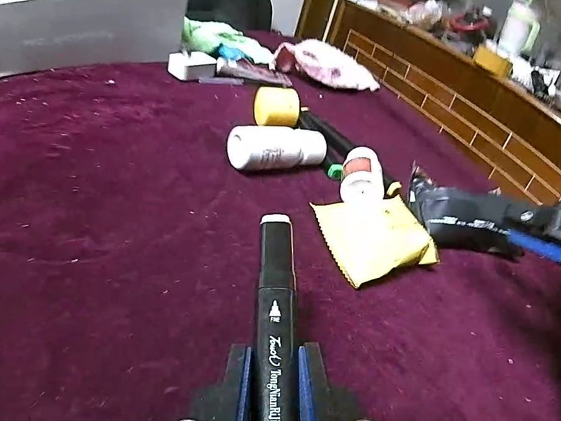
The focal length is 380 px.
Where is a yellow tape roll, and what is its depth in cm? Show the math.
Location: (276, 108)
Opposite edges: (253, 105), (300, 107)
Apparent span = √((300 - 253)² + (107 - 105)²) = 47 px
True span ≈ 4.5 cm
Distance from the camera = focal length · true span / apparent span = 380 · 4.5 / 47 = 36.4 cm
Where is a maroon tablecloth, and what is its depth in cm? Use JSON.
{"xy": [95, 226], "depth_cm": 21.9}
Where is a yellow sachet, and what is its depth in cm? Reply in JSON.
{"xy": [369, 238], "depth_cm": 23.4}
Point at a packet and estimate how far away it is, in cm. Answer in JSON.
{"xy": [453, 214], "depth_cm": 27.4}
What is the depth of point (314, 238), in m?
0.259
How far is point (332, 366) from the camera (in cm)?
19.1
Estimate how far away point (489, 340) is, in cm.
22.9
